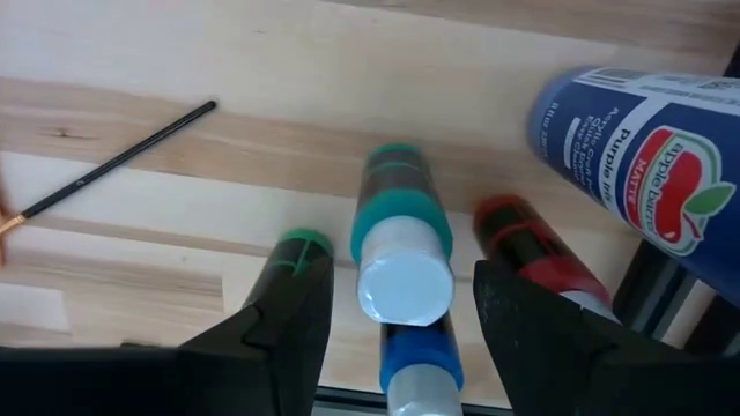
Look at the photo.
Which has the lower depth value, the teal paint bottle seen at (398, 236) or the blue-banded bottle seen at (422, 358)? teal paint bottle
Estimate how far from the lens the apple label seen at (648, 150) is. Measure in inches. Round it. Leave out the unit. 4
Depth of the red bottle seen at (526, 236) from the viewer (inches)? Round it. Leave out the unit. 6
How far does the point at (538, 270) lie from the point of view of this shot (inches)? Round it. Leave out the unit. 5
